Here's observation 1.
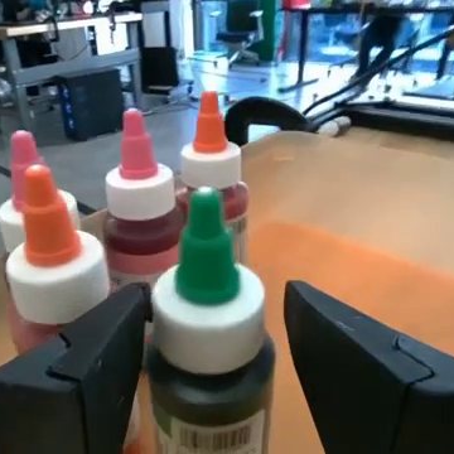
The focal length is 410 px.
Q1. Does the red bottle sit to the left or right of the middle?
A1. left

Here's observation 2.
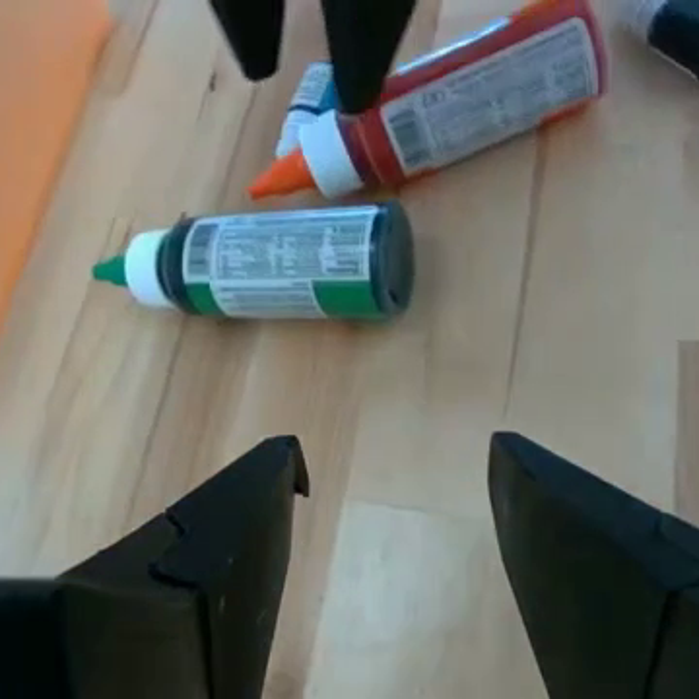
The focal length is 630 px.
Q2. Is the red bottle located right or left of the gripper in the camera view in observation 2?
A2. right

